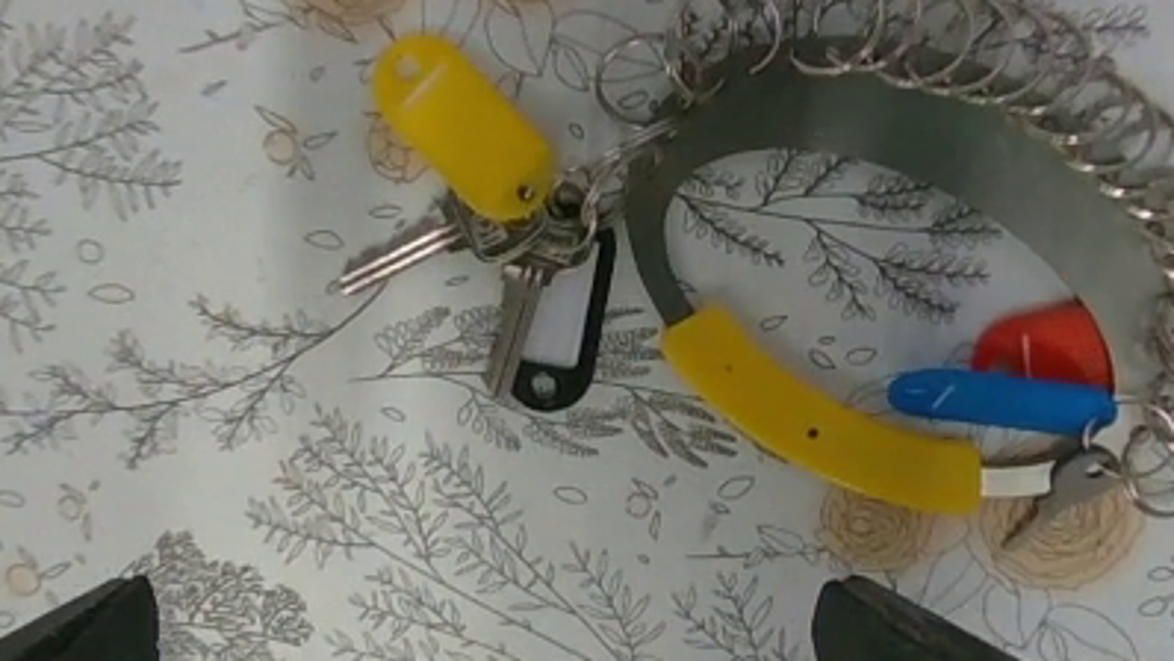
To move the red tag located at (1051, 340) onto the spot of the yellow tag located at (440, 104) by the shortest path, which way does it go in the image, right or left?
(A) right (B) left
B
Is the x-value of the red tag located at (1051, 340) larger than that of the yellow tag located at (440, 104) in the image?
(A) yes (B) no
A
